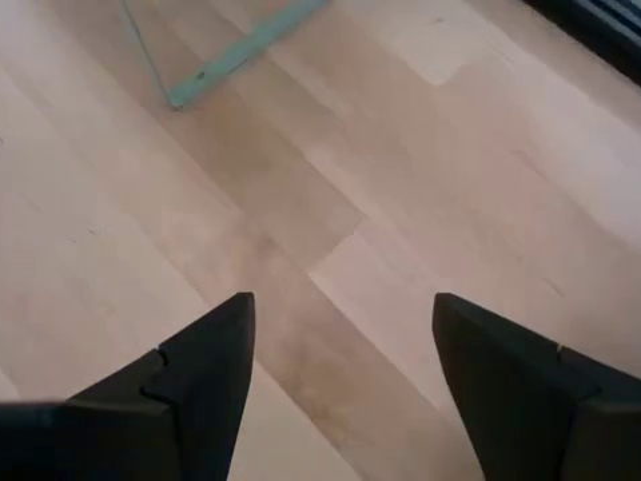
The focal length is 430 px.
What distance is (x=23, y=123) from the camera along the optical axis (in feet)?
0.821

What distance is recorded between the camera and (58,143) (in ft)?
0.811

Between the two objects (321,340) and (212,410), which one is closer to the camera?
(212,410)

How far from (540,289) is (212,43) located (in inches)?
9.62

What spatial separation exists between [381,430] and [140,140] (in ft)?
0.674

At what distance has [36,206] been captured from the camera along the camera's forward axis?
9.24 inches

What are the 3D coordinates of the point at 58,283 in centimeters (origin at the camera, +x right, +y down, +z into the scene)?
(-13.7, 2.3, 22.2)

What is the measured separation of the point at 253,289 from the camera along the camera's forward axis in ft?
0.746

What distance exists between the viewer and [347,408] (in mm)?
212

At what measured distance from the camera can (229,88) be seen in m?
0.265

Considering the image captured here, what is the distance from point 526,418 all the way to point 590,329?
19.3 cm

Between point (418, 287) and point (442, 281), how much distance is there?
1.4 centimetres

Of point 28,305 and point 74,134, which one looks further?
point 74,134

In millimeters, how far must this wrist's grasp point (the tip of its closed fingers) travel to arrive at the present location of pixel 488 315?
33

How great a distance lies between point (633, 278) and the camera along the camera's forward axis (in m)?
0.240

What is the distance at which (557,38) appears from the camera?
0.950 ft

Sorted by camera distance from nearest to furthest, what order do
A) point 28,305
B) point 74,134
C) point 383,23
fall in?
point 28,305 < point 74,134 < point 383,23

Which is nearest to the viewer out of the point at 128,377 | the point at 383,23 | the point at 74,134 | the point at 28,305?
the point at 128,377

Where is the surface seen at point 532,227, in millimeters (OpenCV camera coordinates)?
(119, -7, 247)

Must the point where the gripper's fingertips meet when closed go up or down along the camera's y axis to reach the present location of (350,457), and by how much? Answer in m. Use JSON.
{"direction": "down", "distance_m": 0.084}

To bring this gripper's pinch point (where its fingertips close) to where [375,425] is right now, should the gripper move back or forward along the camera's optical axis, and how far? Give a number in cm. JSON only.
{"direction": "forward", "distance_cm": 10.0}

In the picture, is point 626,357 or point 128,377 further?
point 626,357

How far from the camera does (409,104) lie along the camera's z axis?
26.8 cm

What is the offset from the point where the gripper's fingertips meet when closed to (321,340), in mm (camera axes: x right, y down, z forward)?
(-7, 32, 112)

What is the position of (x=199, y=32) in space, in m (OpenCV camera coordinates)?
(-0.078, -0.134, 0.277)

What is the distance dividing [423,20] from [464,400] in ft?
0.883
